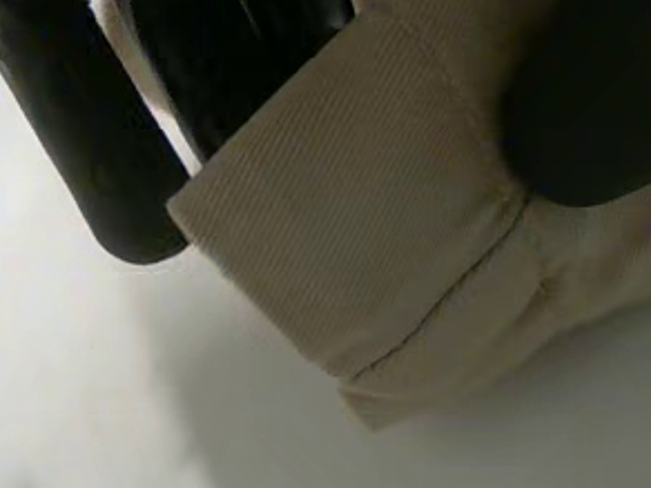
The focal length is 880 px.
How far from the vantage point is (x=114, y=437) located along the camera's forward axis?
0.592 ft

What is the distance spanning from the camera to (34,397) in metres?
0.203

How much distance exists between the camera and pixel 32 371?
0.692ft

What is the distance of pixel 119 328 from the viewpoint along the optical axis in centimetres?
20.5

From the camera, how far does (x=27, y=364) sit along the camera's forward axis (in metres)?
0.213

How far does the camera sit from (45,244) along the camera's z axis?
9.87 inches

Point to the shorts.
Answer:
(373,239)
